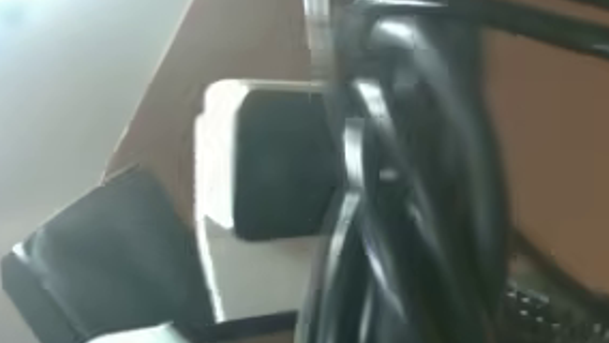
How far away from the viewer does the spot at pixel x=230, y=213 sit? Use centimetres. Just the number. 18.7
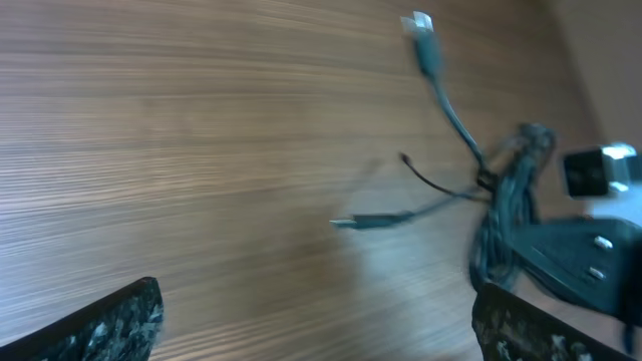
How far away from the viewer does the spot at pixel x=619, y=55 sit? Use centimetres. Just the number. 74.3
